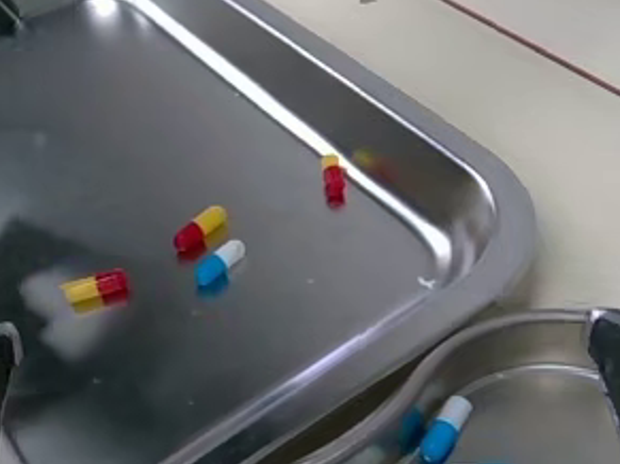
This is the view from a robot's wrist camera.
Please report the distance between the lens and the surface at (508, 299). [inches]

10.5 in

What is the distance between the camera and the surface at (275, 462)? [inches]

8.6 in

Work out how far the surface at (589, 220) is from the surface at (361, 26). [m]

0.146 m

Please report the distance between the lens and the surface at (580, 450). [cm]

23.1 cm

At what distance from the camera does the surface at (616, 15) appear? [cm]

37.5 cm

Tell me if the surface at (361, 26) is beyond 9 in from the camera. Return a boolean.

True

